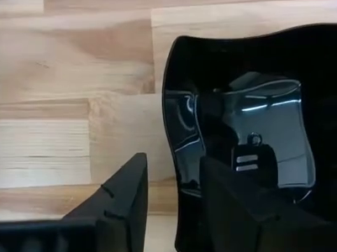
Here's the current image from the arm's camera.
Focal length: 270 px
| side offset from the gripper to the glossy black square plate @ (x=284, y=125) | 0.049 meters right |
| wrist cam up-down from the gripper axis to the glossy black square plate @ (x=284, y=125) | 0.011 meters up |
| the glossy black square plate @ (x=284, y=125) forward separation from the jaw tips along the gripper's axis | 0.017 meters |
